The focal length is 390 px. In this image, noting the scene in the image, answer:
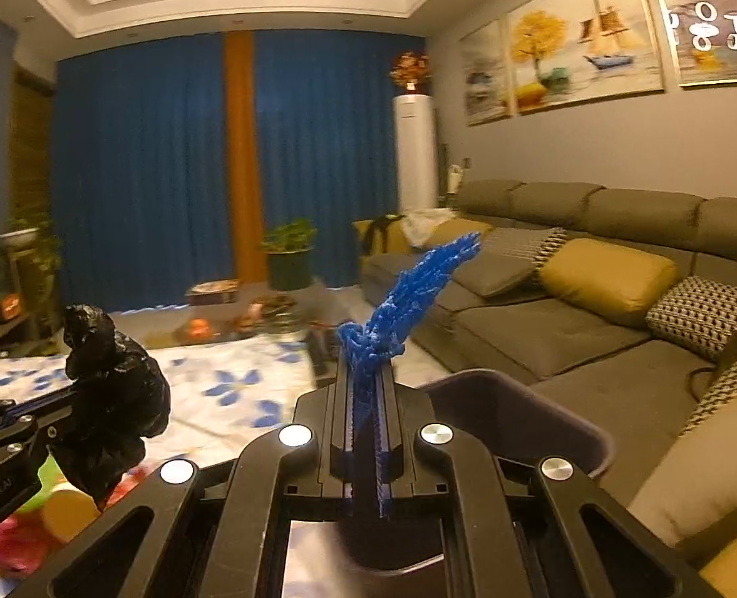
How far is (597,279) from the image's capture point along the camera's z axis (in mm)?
1388

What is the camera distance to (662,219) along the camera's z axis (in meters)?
1.278

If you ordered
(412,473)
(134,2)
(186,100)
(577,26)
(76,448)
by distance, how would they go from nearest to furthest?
(412,473), (76,448), (577,26), (134,2), (186,100)

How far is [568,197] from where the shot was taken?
184.5 centimetres

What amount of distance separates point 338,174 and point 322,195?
9.37 inches

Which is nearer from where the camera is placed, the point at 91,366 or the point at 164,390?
the point at 91,366

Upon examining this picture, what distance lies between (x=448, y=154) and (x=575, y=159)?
1.578 metres

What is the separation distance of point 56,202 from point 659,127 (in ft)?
14.359

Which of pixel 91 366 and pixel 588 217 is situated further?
pixel 588 217

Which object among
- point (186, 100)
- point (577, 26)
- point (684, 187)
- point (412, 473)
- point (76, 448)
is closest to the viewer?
point (412, 473)

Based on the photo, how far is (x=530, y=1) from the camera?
1836 mm

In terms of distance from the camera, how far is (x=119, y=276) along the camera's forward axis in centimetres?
290.0

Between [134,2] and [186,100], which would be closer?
[134,2]

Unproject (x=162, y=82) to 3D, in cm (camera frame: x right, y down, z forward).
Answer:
(-180.6, -185.2, 264.0)

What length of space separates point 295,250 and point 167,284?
7.207 feet

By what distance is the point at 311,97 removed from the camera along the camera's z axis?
121.20 inches

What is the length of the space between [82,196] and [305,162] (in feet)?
6.808

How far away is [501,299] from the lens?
1.710m

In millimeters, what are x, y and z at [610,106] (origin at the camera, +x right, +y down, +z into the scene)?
(1309, -996, 1587)

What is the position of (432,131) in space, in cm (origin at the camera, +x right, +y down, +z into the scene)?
(58.3, -148.2, 319.3)

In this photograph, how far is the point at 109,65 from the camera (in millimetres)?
2422

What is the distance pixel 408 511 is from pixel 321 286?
1.942m

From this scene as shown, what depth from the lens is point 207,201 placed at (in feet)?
9.924
